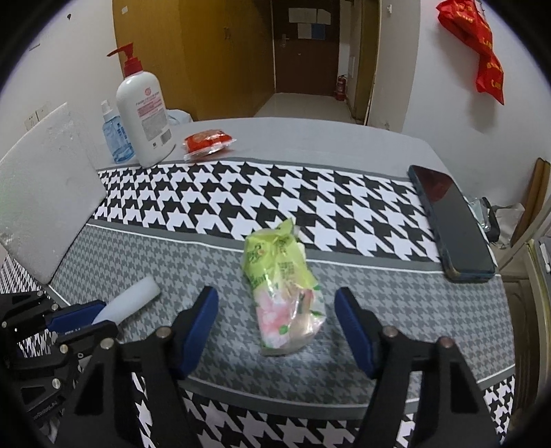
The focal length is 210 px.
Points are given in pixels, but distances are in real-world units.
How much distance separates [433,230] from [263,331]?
7.34 inches

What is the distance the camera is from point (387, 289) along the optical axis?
14.1 centimetres

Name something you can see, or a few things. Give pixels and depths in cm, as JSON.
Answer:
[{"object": "green snack bag", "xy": [281, 275], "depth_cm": 11.7}]

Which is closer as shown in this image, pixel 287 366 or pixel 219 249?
pixel 287 366

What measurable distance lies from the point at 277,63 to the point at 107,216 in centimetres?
371.2

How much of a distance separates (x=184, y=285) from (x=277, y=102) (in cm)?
321.3

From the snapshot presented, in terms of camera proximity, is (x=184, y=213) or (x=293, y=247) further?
(x=184, y=213)

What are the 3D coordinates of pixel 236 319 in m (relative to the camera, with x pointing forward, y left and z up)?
(0.134, 0.027, -0.058)

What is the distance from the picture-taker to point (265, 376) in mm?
109

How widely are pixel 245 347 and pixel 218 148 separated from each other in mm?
236

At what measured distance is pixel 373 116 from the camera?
1.423m

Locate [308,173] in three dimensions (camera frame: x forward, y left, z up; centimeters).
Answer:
(23.2, -3.7, 6.9)

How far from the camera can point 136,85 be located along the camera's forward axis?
17.8cm

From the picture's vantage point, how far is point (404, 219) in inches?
7.26

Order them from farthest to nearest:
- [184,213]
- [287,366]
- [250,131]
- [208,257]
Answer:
[250,131] > [184,213] > [208,257] > [287,366]

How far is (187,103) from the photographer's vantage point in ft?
3.662

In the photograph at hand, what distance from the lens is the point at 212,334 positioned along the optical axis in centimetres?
12.7

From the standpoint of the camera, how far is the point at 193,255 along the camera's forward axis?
0.166 meters
